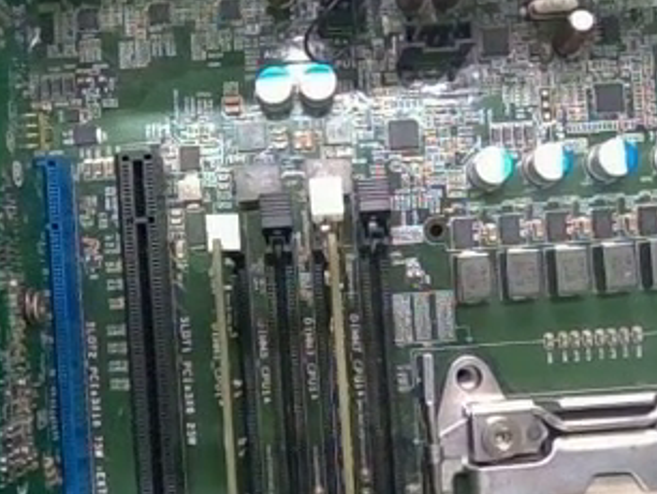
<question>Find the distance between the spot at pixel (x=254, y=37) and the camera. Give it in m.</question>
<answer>0.19m.</answer>
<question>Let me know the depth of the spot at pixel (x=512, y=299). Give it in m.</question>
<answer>0.19m.</answer>
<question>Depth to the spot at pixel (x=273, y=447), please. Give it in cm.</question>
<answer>18cm.</answer>
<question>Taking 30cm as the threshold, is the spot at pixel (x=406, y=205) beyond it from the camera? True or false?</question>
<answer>False.</answer>
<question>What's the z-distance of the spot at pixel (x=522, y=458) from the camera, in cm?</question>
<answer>18cm.</answer>
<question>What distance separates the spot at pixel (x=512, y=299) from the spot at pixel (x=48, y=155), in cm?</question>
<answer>10cm.</answer>
